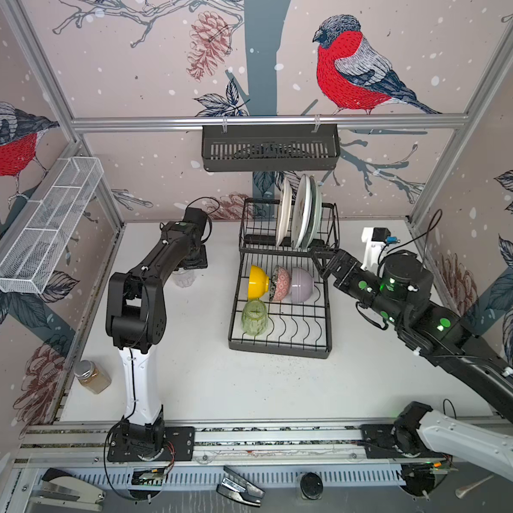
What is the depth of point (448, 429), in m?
0.586
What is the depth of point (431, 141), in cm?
102.2
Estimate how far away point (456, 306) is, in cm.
102.9
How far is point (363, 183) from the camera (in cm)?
116.3
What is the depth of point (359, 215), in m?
1.273
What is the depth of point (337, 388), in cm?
83.6
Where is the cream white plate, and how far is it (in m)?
(284, 211), 0.758 m
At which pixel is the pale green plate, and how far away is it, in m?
(316, 198), 0.754 m
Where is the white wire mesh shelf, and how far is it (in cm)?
(52, 220), 80.8 cm
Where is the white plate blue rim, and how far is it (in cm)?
(303, 214), 74.6 cm
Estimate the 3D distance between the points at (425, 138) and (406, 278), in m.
0.739
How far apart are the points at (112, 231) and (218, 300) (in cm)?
57.7
